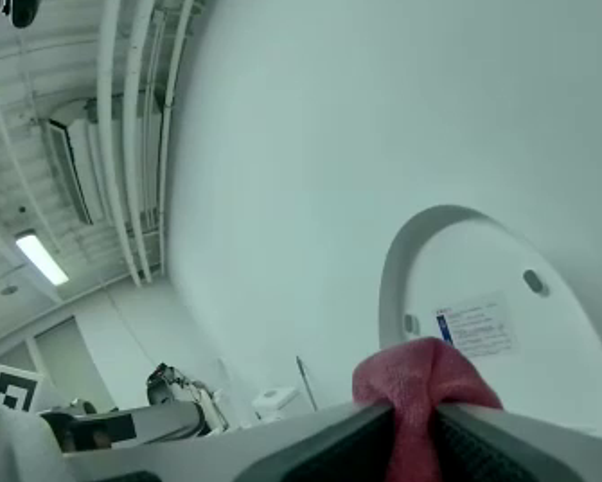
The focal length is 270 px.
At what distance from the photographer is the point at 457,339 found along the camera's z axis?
0.412 metres

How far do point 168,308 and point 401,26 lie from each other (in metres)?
4.490

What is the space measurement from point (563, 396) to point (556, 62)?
582 mm

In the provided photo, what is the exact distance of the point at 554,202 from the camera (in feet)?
1.128

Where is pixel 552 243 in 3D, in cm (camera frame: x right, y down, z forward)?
(45.4, -0.7, 35.7)

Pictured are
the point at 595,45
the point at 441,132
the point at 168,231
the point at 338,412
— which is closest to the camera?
the point at 338,412

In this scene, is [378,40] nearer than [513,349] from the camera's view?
No

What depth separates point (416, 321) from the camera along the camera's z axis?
490mm

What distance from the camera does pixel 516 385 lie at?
0.312 m

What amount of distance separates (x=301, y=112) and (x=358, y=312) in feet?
2.257

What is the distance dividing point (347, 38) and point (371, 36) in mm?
85

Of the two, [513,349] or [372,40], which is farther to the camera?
[372,40]

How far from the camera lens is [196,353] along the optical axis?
12.815 feet

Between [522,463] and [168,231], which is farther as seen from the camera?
[168,231]

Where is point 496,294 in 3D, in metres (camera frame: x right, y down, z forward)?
(0.303, 0.082, 0.346)

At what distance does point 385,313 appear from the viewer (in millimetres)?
515

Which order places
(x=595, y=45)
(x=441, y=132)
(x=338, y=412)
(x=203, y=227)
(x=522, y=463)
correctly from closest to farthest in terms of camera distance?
(x=522, y=463) → (x=338, y=412) → (x=595, y=45) → (x=441, y=132) → (x=203, y=227)

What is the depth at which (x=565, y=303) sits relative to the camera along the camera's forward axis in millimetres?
249

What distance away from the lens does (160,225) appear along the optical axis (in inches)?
124.19

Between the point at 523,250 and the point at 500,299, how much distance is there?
0.297 feet

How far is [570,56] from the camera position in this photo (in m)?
0.264

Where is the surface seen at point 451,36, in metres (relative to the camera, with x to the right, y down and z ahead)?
(0.263, -0.433, 0.435)

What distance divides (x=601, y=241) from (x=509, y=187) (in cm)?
20.6
